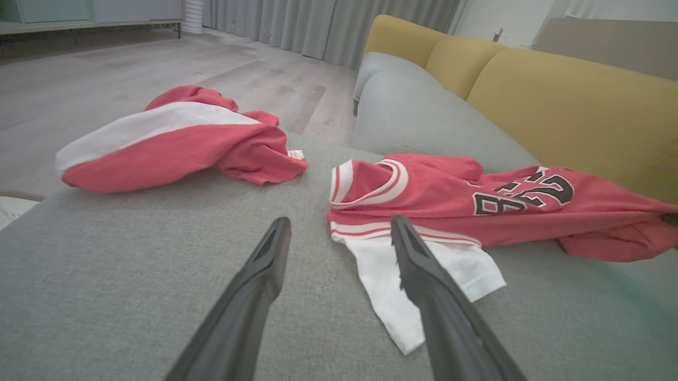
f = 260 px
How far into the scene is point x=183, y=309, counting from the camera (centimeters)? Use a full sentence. The camera is separated from point x=183, y=309 by 17.2cm.
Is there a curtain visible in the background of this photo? Yes, a grey curtain hangs in the background.
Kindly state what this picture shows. The picture shows a gripper positioned over red and white clothing lying on a grey sofa in an indoor room.
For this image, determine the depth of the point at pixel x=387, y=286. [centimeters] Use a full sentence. Measured from the camera, the point at pixel x=387, y=286 is 21.8cm away.
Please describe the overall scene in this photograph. The photograph shows a grey upholstered seat on which red and white garments lie crumpled, with two dark gripper fingers extending from the bottom edge. Yellow cushions line the right side. A pale floor, a grey curtain and part of a cabinet are visible in the background.
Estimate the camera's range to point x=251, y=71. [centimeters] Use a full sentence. The photo places point x=251, y=71 at a depth of 208.8cm.
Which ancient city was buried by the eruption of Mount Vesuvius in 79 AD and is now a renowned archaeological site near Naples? Pompeii
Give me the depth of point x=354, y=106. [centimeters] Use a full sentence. Point x=354, y=106 appears at a camera distance of 189.2cm.
